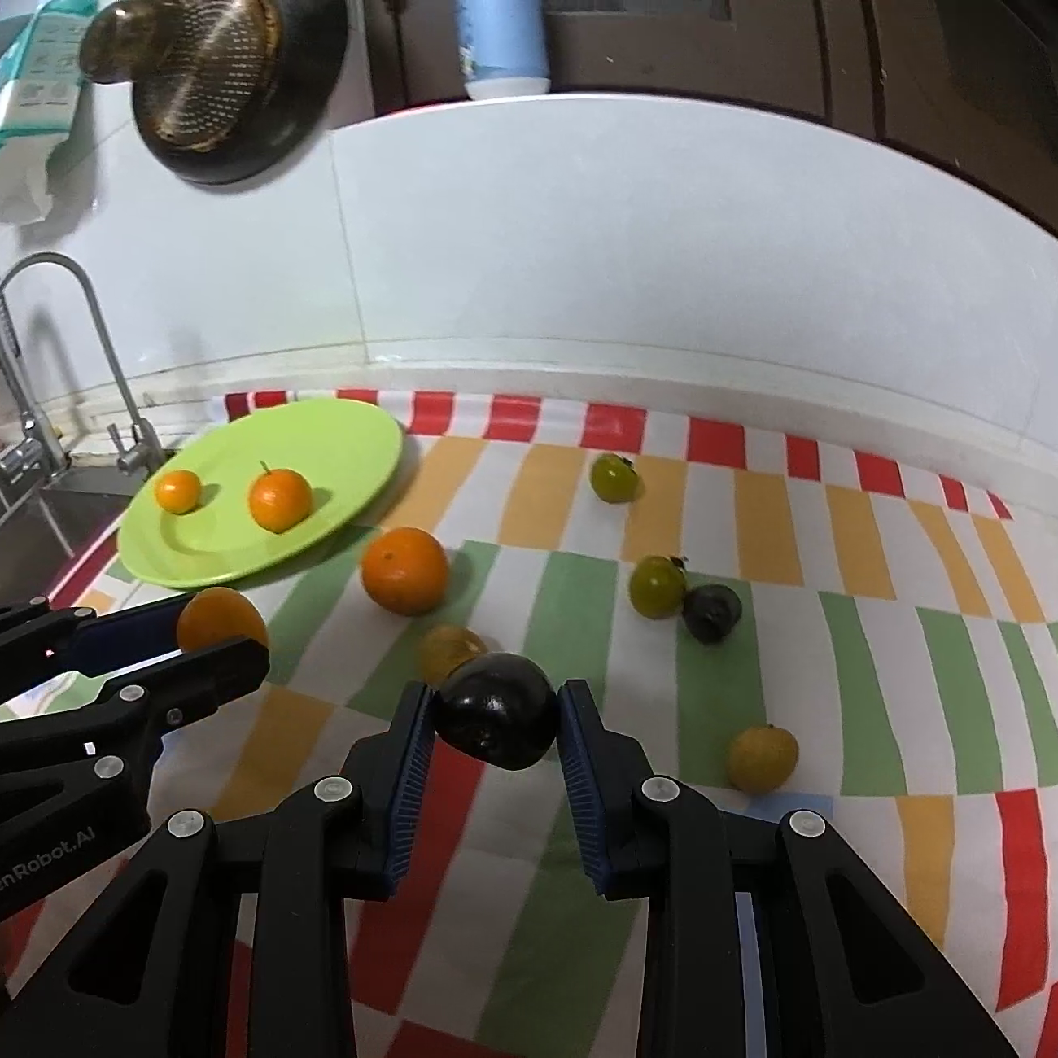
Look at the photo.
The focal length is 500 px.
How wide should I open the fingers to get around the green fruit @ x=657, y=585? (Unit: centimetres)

Around 2.6 centimetres across.

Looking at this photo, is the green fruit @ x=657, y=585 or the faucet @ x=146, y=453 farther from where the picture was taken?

The faucet, I'd say.

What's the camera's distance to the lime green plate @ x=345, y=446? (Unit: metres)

0.344 metres from the camera.

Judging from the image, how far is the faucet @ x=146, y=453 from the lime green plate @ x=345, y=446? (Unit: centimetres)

Approximately 23.1 centimetres.

